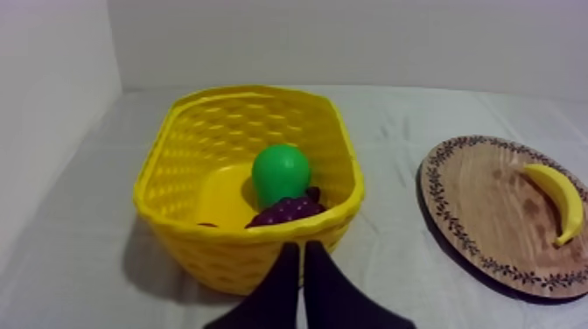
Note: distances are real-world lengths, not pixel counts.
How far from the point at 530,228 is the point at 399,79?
0.447 m

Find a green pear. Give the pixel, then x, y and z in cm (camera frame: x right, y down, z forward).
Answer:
(281, 173), at (-1.3, 0.7, 35.9)

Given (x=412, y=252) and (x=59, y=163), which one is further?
(x=59, y=163)

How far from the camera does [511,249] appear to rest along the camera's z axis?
332mm

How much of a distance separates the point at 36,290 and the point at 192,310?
8.03 inches

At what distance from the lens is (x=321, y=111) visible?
38.2 cm

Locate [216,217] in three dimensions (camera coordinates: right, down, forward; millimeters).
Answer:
(-87, 57, 376)

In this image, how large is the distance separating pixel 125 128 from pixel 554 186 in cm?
72.4

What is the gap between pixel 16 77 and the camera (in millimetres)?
339

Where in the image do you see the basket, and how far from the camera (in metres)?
(175,166), 0.355 metres

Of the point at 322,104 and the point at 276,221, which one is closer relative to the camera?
the point at 276,221

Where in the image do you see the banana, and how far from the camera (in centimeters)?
(557,199), 38.3 centimeters

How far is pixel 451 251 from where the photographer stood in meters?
0.344

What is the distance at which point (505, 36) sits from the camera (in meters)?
0.634

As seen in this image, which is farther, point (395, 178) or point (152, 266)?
point (395, 178)

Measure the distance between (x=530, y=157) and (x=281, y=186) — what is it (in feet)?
1.454

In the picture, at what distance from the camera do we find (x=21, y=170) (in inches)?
14.18

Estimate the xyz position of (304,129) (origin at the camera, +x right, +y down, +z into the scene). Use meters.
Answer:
(0.013, -0.046, 0.411)

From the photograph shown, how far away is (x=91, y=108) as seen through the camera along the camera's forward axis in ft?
1.846

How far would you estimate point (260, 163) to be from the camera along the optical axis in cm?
37.0
